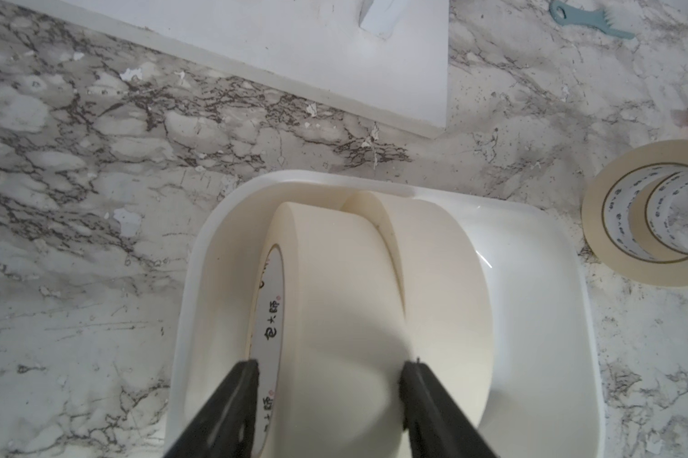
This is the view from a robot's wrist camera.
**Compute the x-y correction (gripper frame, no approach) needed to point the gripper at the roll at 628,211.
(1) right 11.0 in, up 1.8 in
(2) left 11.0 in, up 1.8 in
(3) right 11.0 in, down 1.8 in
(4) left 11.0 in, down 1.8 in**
3

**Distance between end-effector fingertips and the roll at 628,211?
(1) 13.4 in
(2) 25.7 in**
1

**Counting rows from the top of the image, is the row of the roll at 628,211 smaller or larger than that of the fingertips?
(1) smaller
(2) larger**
1

